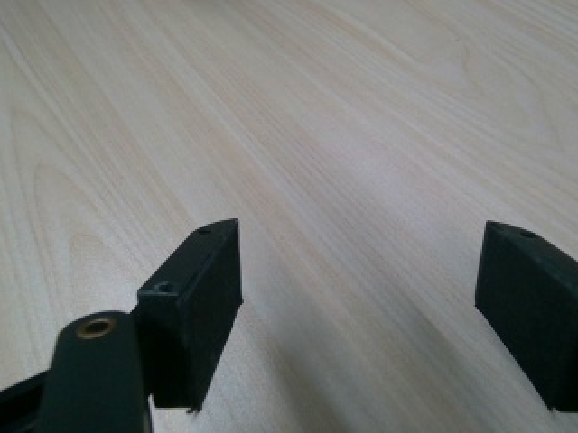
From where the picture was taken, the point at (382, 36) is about 19cm away.
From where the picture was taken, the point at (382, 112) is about 16cm away.
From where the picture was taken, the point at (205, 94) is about 18cm away.
